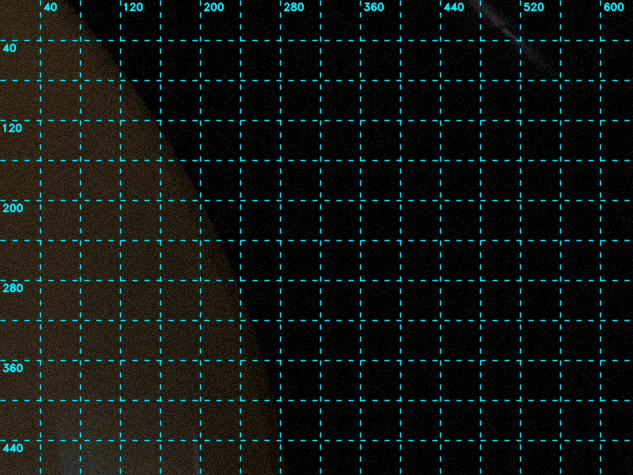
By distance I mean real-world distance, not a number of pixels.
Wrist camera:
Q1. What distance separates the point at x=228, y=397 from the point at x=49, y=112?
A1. Approx. 1.7 inches.

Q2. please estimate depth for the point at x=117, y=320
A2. Approx. 3.9 inches.

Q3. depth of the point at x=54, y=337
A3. Approx. 4.0 inches.

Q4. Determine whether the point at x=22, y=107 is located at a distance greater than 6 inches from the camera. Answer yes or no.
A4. No.

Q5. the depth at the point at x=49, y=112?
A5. Approx. 3.9 inches.

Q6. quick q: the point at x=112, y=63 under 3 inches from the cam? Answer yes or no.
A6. No.

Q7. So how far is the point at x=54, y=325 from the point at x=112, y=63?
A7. Approx. 1.4 inches.

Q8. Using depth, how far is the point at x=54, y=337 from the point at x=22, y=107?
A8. Approx. 1.2 inches.

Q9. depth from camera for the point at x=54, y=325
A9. Approx. 4.0 inches.

